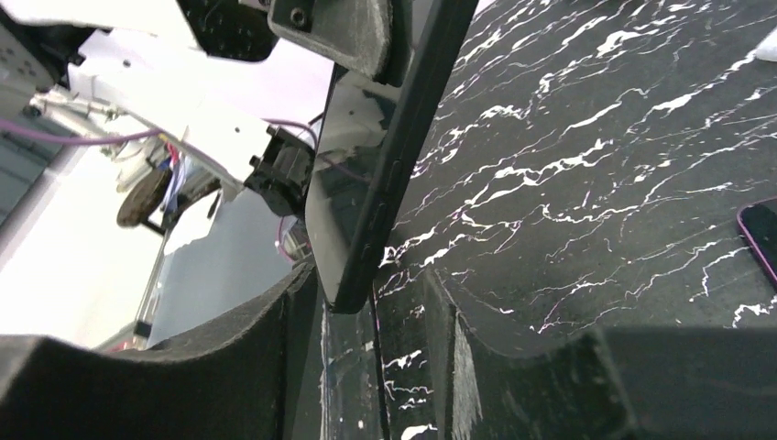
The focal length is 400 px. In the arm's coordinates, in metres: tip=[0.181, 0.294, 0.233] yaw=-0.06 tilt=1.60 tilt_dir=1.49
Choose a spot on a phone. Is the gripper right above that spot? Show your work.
Phone: pixel (756, 215)
Going straight down, the gripper lands at: (368, 271)
Offset right in the picture: about 0.173 m
Offset up in the picture: about 0.092 m
Picture right, in the arm's axes = (cos(yaw), sin(yaw)) = (cos(-0.06), sin(-0.06)) = (0.998, -0.060)
Picture up, in the arm's axes = (-sin(yaw), cos(yaw)) = (0.060, 0.998)
Move = offset right * picture right + offset up * picture up = 0.173 * (0.998, -0.060) + 0.092 * (0.060, 0.998) = (0.178, 0.081) m
New position = tip + move = (0.181, 0.294) + (0.178, 0.081) = (0.359, 0.375) m
Distance to move = sqrt(0.178^2 + 0.081^2) = 0.196 m
Lined up (within 0.02 m)? 0.196 >= 0.02, so no
